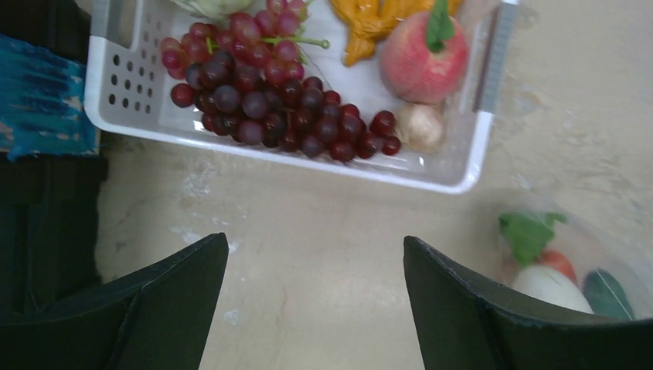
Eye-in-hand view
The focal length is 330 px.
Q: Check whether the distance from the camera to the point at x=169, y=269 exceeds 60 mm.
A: yes
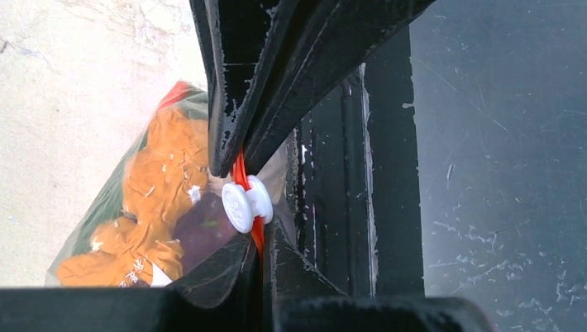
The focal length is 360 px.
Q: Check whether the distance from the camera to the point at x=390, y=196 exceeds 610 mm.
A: no
